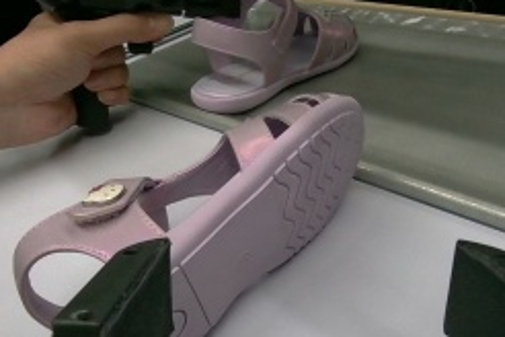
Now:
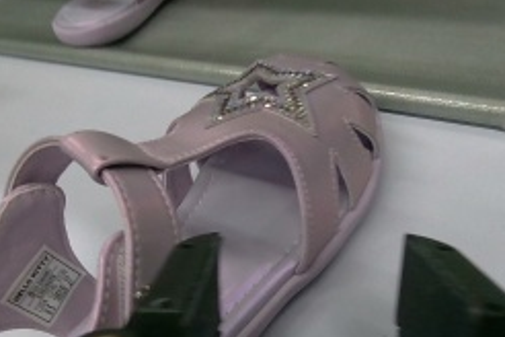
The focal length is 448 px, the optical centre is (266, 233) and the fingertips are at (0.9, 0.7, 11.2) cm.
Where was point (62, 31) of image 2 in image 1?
[197, 97]
